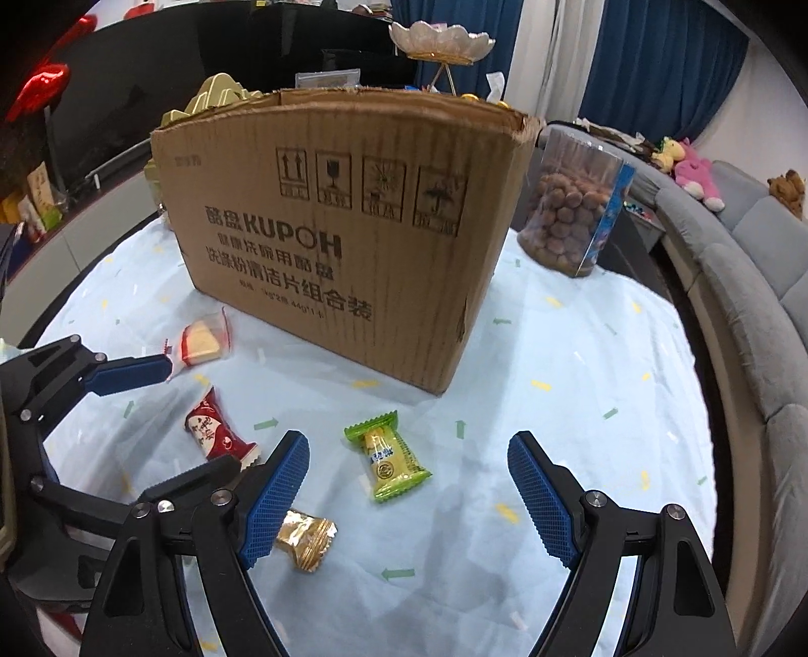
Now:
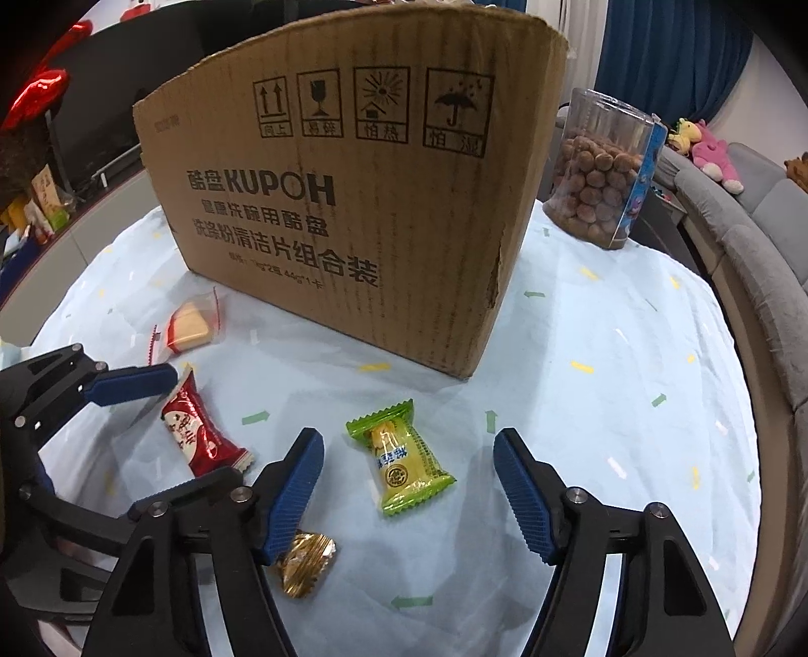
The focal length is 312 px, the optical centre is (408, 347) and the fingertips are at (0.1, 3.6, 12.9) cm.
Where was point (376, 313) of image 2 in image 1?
[368, 341]
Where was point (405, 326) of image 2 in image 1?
[391, 353]
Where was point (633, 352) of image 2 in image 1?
[589, 371]
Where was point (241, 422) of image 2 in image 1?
[253, 427]
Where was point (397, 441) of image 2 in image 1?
[385, 443]
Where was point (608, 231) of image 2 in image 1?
[575, 261]
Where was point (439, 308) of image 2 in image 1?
[419, 342]
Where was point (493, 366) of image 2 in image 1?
[463, 384]
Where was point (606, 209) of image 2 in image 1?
[573, 242]
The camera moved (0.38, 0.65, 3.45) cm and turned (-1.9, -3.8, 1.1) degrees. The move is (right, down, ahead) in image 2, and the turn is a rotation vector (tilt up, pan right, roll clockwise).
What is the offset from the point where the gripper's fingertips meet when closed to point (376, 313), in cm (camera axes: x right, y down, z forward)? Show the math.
Match in image 1: (368, 341)
Lens distortion: too large to triangulate
Depth by eye ~ 13.9 cm
Right of the camera = (x - centre x) * depth / focal length = (376 - 408) * 13.9 / 312 = -1.4 cm
Down from the camera = (y - centre y) * depth / focal length = (313 - 347) * 13.9 / 312 = -1.5 cm
Offset = (right, down, depth) - fingertips = (-1.4, -1.5, 13.9) - (0.1, 3.6, 12.9) = (-1.5, -5.1, 1.0) cm
Between the fingers? no
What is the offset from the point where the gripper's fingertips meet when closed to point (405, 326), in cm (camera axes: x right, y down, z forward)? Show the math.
Match in image 1: (391, 353)
Lens distortion: small
Without the rotation = (391, 353) rotated by (1.9, 3.8, -1.1) degrees = (412, 343)
Shift in y = 343 - 326 = 17 px
Pixels from centre = 343 - 347 = -4 px
Depth = (focal length * move down - pixels from centre * move ahead) / shift = (312 * 0.65 - (-4) * 3.45) / 17 = (202.8 - (-13.8)) / 17 = 216.6 / 17 = 12.7 cm
Right of the camera = (x - centre x) * depth / focal length = (405 - 408) * 12.7 / 312 = -0.1 cm
Down from the camera = (y - centre y) * depth / focal length = (326 - 347) * 12.7 / 312 = -0.9 cm
Offset = (right, down, depth) - fingertips = (-0.1, -0.9, 12.7) - (0.1, 3.6, 12.9) = (-0.2, -4.5, -0.2) cm
Between the fingers? no
